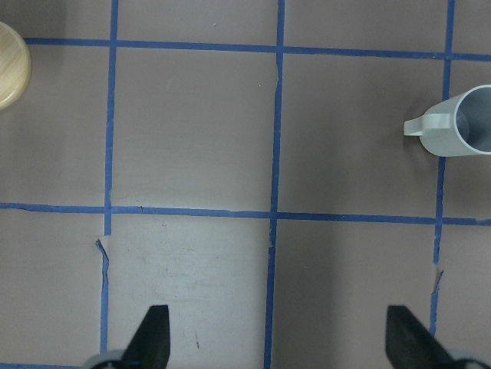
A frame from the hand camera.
Input: What planar nudge makes the fingers point straight at the cup at (454, 128)? Report lengths in m.
Output: right by 0.231 / up by 0.095
Input: The cup at (454, 128): still ahead of the fingertips after they advance 0.7 meters in the direction they face? Yes or no?
Output: No
